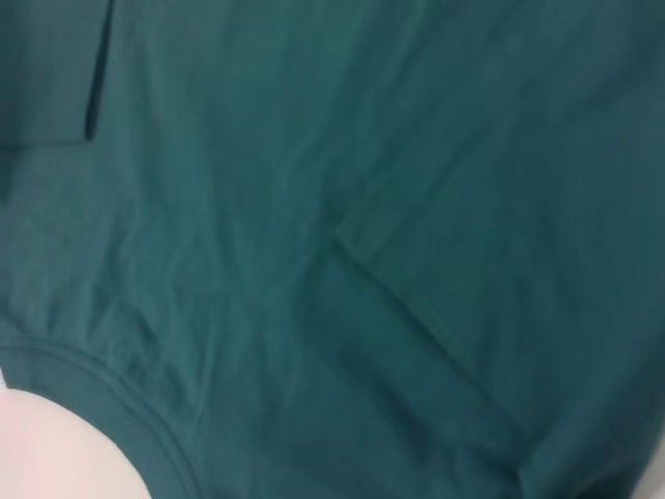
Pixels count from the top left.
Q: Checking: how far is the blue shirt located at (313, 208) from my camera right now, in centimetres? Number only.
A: 25.5
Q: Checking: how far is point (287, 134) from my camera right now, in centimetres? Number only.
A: 27.1
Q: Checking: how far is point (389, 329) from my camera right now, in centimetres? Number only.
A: 22.7
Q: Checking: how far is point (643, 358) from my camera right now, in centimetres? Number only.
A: 18.3
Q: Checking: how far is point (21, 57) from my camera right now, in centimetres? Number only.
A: 39.4
